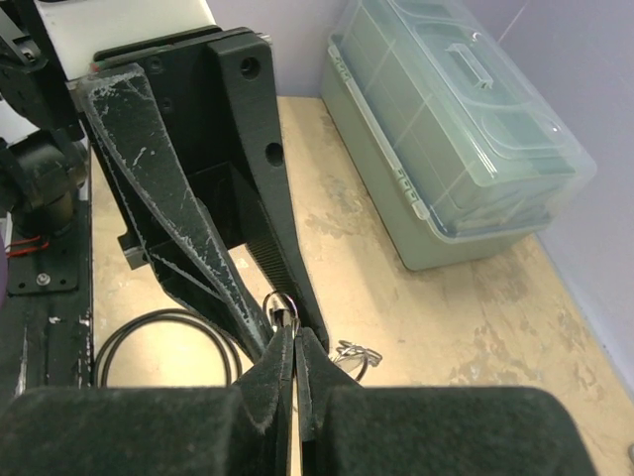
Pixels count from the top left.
The camera is separated from pixel 63,38 by 14.1 cm.
The distance from pixel 289,235 to pixel 110,261 is 41.8 cm.
The distance between the camera and pixel 341,200 comes out to 67.7 cm.
Measured from the camera, the closer of pixel 110,261 and pixel 118,184 is pixel 118,184.
A straight line from pixel 76,353 to pixel 341,200 would be 41.6 cm long.
Pixel 76,353 appears at a camera distance of 44.0 cm.
When pixel 289,235 and pixel 5,231 are compared by distance to the camera, the closer is pixel 289,235.
